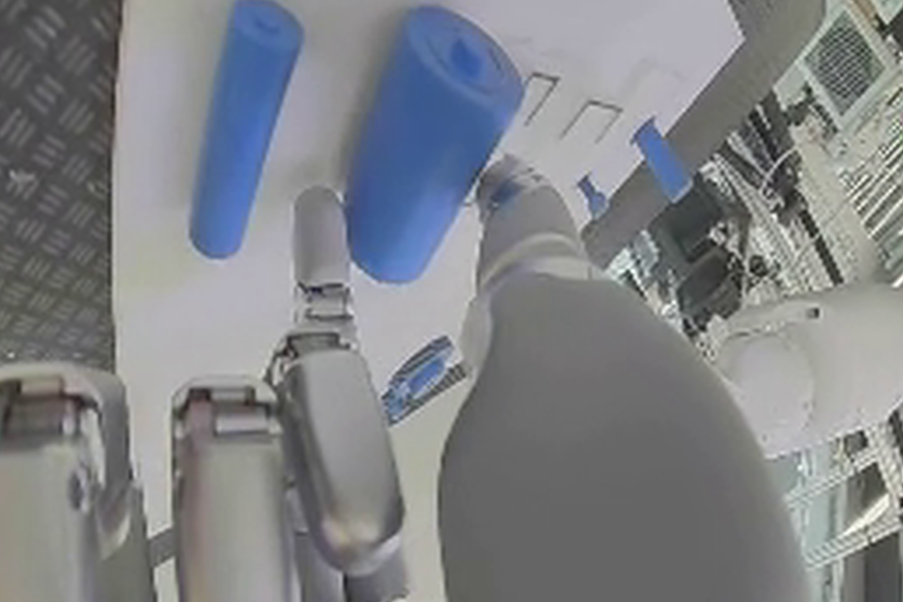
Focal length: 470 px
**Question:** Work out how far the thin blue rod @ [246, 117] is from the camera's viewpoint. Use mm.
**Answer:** The thin blue rod @ [246, 117] sits about 85 mm away.

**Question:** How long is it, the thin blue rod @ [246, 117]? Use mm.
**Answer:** Roughly 50 mm.

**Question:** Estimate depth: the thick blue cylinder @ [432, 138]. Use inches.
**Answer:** About 4.3 in.

